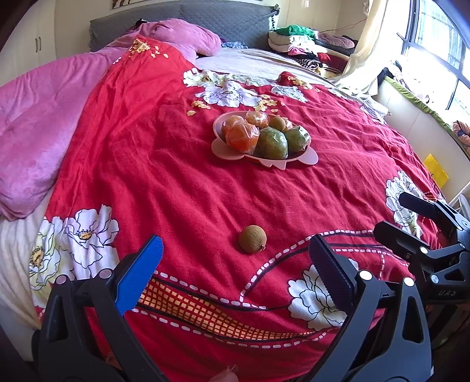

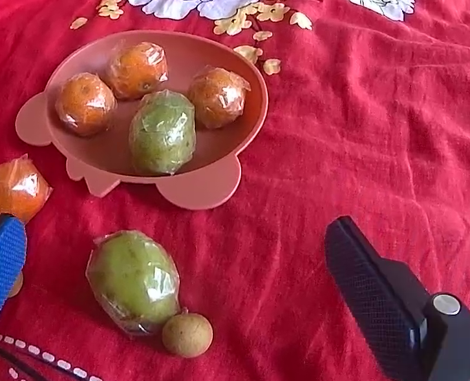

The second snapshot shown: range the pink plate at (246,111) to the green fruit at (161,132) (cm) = 6.6
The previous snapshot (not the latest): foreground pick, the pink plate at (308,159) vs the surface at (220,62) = pink plate at (308,159)
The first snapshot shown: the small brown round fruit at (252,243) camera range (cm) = 16.2
